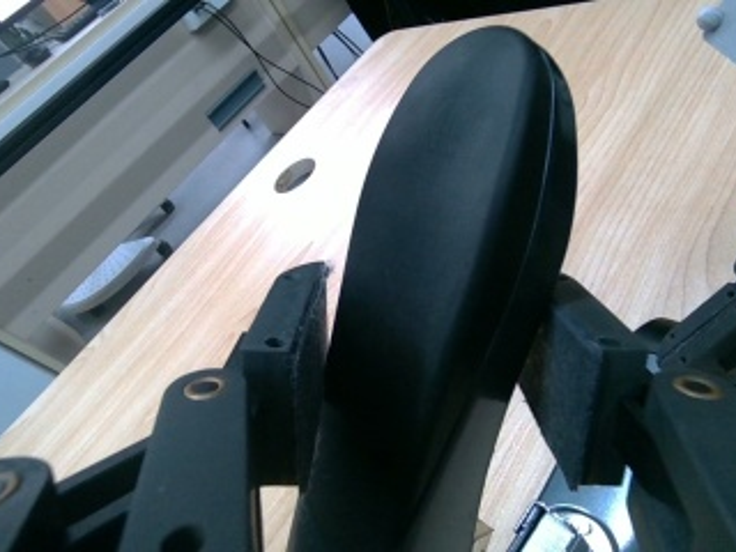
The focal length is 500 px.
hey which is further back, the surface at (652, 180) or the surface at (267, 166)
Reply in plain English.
In this photo, of the surface at (652, 180) and the surface at (267, 166), the more distant one is the surface at (267, 166).
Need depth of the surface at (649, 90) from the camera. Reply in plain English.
The distance from the camera to the surface at (649, 90) comes out to 32.9 cm.
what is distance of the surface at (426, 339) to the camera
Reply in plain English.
The picture puts the surface at (426, 339) at a depth of 7.9 cm.
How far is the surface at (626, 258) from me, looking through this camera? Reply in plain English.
Measured from the camera, the surface at (626, 258) is 26.0 cm away.
